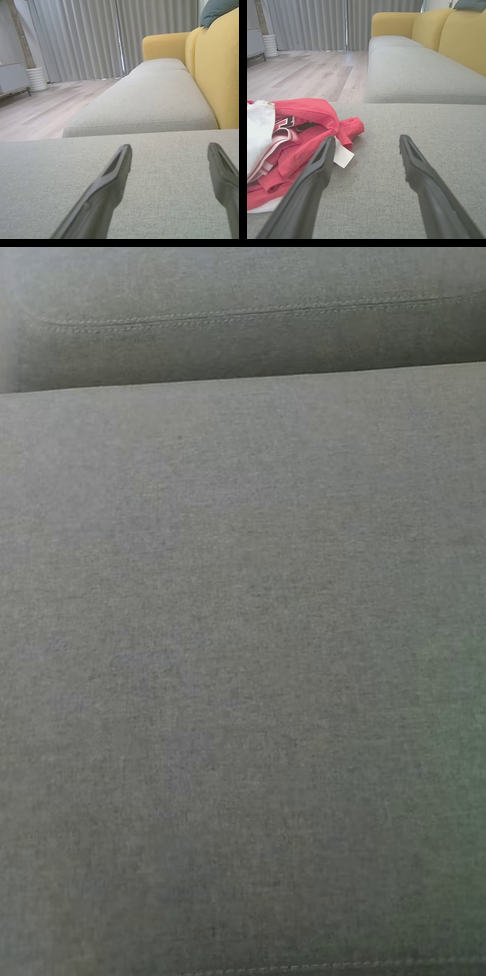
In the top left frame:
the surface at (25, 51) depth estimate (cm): 352.5
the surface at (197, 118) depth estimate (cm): 60.0
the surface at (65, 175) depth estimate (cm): 33.6
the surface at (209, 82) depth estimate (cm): 80.9
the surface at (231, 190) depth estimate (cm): 6.6
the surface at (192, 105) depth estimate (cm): 66.8
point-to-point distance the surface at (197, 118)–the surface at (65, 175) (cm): 44.6
